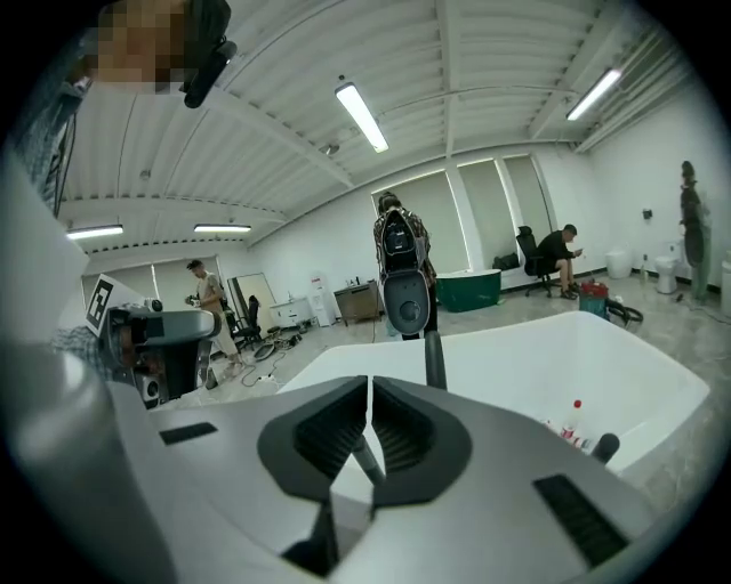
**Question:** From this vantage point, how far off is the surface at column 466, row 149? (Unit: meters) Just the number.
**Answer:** 2.32

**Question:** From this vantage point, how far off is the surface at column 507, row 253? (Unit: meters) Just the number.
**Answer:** 2.70

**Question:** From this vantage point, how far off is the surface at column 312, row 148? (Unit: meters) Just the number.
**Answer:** 1.95

